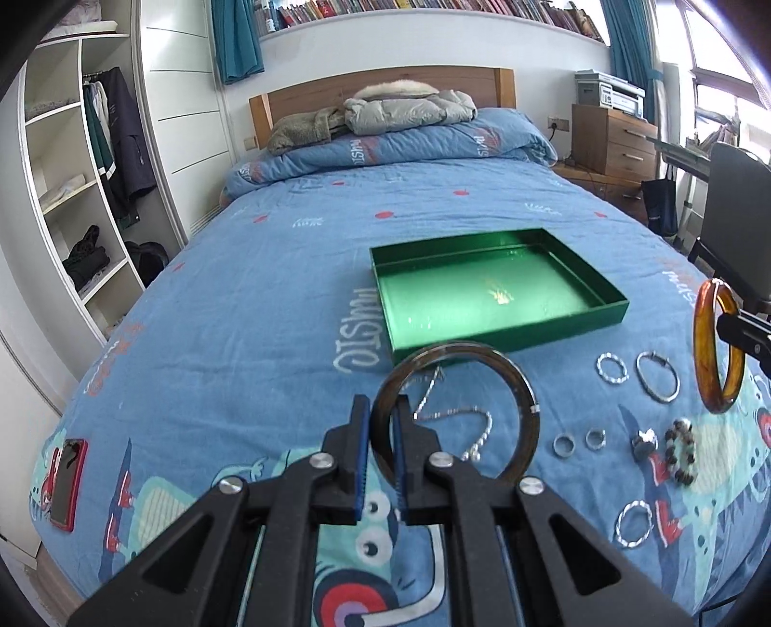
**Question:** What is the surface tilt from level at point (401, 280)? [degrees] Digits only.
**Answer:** 0

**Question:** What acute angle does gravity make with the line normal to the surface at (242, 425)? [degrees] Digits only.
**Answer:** 0

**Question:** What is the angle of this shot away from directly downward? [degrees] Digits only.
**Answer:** 52

